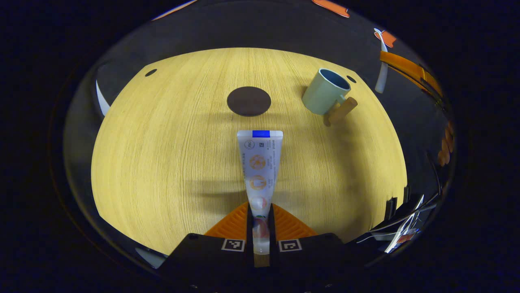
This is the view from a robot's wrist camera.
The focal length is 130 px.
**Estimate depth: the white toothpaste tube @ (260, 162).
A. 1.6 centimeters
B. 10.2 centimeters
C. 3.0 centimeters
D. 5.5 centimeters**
B

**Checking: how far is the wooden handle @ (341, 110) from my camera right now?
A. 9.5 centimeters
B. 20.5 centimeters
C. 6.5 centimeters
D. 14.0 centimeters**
B

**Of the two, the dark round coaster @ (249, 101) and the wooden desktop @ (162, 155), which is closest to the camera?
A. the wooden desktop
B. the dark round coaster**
A

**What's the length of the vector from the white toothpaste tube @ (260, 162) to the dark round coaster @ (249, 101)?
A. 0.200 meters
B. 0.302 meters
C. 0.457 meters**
A

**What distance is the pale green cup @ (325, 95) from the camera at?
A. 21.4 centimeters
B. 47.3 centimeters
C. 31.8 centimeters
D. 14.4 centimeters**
A

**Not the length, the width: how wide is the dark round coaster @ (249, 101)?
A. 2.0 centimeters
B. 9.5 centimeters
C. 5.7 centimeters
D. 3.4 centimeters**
B

